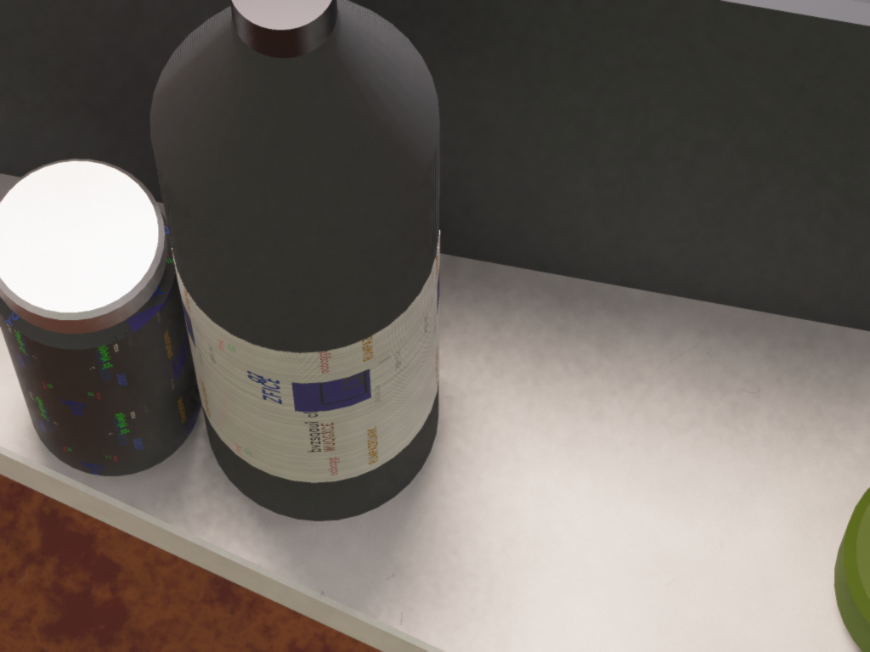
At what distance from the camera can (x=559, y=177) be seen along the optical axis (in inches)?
40.81

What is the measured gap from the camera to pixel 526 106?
3.259ft

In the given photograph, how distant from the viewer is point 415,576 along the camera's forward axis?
41.70 inches

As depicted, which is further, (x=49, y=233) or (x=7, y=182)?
(x=7, y=182)

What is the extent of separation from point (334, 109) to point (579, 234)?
10.20 inches

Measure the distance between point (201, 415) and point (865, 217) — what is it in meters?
0.260

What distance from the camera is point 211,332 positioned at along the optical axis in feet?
3.089

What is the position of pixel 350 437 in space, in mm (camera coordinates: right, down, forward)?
(-29, 39, 998)

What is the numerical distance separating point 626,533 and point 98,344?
22.2 cm

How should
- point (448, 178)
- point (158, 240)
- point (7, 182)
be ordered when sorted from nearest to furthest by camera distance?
point (158, 240) < point (448, 178) < point (7, 182)

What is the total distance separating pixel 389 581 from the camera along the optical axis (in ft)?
3.472

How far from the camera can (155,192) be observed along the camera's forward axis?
1.115m

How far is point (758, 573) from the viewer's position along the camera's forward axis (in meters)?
1.059

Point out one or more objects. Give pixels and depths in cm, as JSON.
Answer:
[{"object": "bottle", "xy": [306, 248], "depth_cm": 85.7}]

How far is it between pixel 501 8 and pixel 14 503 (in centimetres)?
102.1

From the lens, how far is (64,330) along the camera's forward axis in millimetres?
955

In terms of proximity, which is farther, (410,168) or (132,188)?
(132,188)

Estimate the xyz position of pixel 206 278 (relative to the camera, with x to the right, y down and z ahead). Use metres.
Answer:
(-0.071, -0.015, 0.901)
